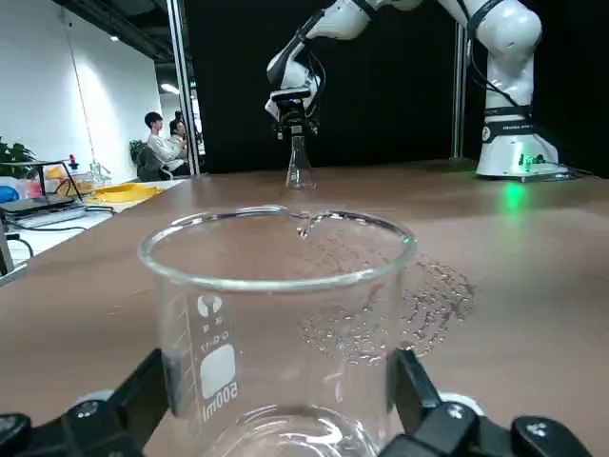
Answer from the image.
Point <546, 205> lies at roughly 66.6 centimeters from the camera.
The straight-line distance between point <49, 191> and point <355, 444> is 124.8 centimeters.
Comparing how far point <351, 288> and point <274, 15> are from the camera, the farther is point <274, 15>.
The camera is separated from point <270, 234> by 19.2 centimeters.
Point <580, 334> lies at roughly 26.7 centimeters from the camera.
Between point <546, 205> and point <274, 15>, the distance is 126.4 centimeters.
